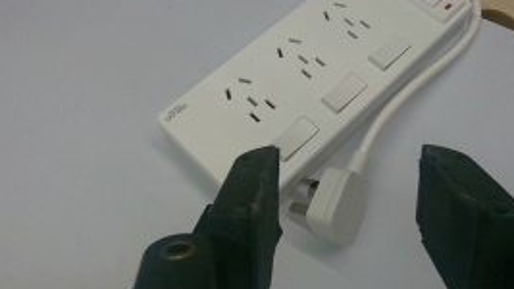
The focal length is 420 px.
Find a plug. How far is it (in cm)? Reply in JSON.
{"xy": [335, 209], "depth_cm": 21.6}
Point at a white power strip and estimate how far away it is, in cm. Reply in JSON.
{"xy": [289, 97], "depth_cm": 25.5}
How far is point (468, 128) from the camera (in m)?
0.277
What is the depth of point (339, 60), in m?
0.266
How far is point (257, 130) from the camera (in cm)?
24.5
